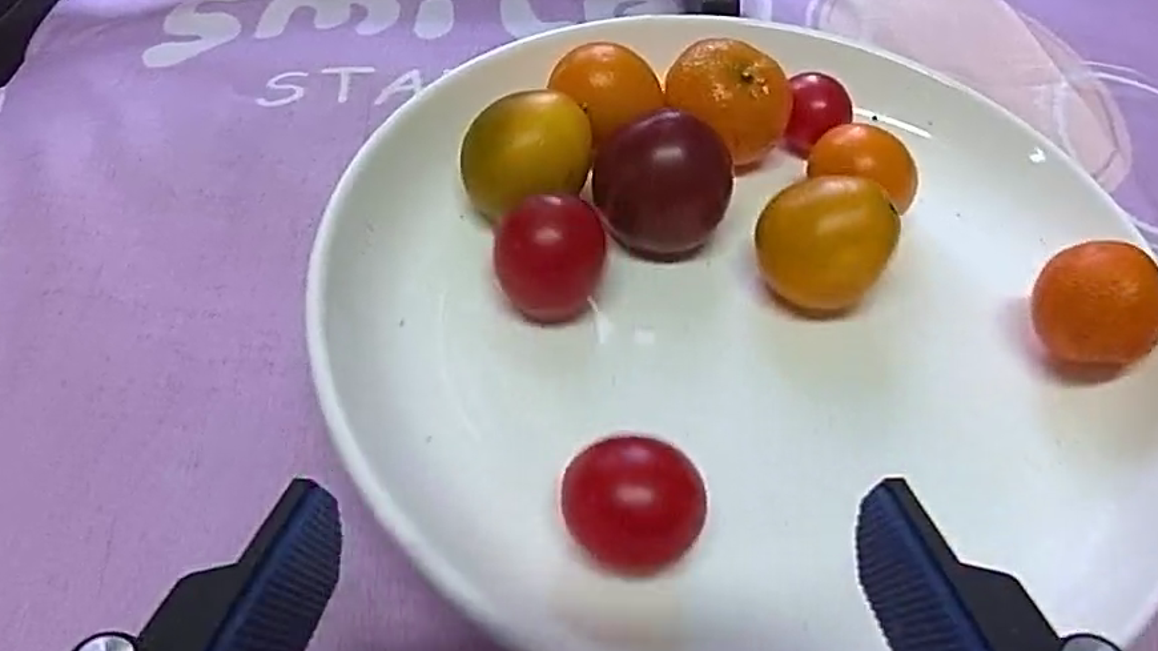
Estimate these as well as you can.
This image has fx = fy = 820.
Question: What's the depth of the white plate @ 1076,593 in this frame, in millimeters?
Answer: 164 mm, roughly.

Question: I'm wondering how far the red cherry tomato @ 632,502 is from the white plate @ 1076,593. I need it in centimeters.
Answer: My estimate is 11.4 cm.

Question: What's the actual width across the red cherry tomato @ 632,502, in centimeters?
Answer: It's about 3.0 cm across.

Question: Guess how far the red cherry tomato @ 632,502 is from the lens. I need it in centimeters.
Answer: 15.9 cm.

